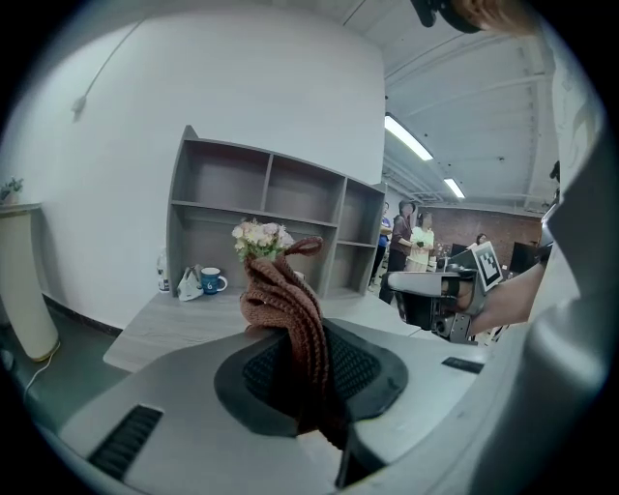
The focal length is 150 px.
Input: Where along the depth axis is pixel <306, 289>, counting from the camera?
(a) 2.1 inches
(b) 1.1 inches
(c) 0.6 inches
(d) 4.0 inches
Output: d
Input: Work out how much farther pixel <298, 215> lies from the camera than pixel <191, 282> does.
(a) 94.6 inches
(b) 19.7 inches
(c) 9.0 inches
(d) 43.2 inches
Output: c
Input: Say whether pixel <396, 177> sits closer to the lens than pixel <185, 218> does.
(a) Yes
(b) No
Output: b
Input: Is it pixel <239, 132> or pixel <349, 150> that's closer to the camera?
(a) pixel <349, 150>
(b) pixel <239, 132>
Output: b
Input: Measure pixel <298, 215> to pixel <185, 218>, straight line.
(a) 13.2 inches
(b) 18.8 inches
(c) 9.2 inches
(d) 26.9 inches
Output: b
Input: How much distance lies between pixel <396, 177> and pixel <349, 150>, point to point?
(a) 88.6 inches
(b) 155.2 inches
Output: b
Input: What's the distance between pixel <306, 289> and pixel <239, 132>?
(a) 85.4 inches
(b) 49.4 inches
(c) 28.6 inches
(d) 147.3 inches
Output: c
